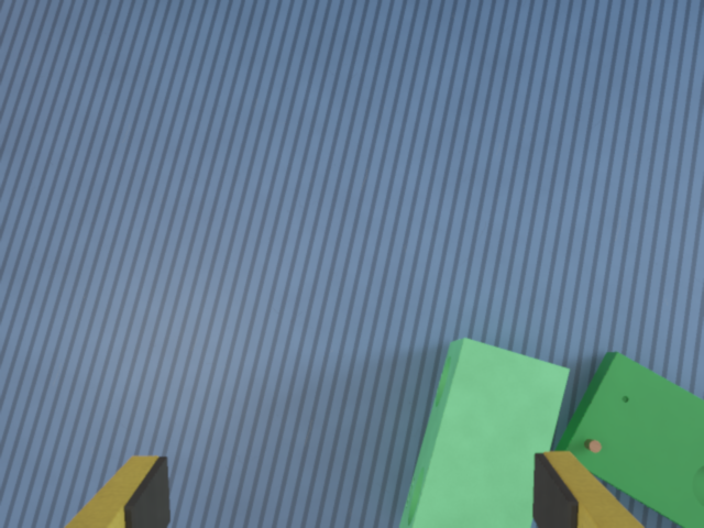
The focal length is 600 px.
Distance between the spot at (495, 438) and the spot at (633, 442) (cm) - 13.0 cm
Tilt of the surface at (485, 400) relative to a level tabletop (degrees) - 0°
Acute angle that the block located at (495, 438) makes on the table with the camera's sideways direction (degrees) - 73°
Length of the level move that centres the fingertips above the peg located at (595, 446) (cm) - 17.0 cm
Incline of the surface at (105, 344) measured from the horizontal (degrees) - 0°
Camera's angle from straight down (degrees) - 10°
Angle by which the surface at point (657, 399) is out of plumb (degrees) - 90°
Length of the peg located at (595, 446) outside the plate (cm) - 1.2 cm
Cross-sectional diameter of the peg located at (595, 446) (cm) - 0.9 cm
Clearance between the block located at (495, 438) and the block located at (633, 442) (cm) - 2.8 cm
